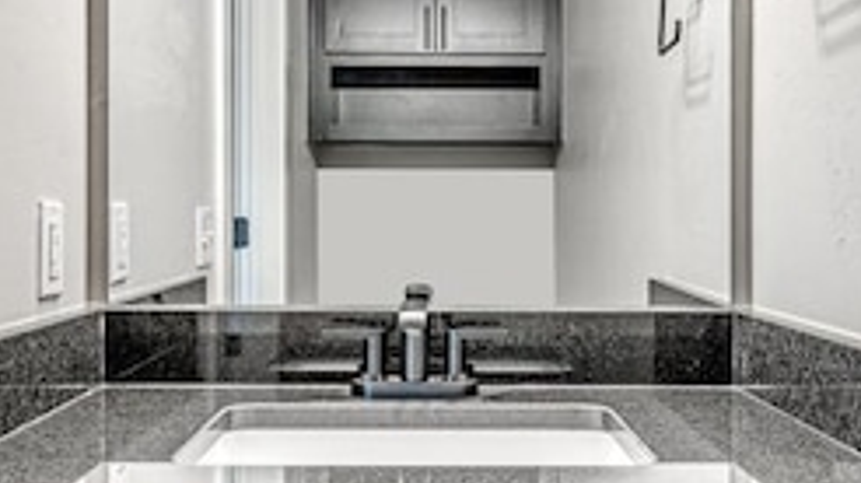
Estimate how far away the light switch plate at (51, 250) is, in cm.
139.3
